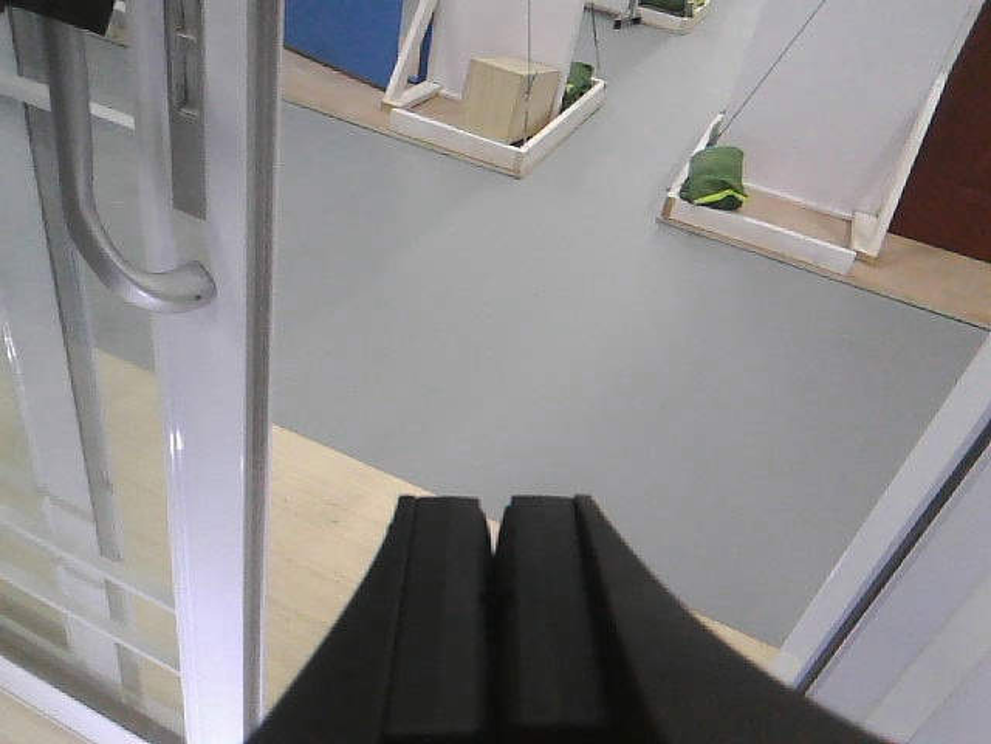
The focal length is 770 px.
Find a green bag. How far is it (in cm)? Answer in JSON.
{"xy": [714, 175], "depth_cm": 254.6}
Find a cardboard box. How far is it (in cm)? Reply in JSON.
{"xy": [511, 95], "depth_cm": 268.1}
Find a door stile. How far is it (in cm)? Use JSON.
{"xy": [211, 464], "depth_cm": 62.4}
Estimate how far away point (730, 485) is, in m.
1.573
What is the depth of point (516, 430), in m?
1.593
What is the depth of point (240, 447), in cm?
58.9
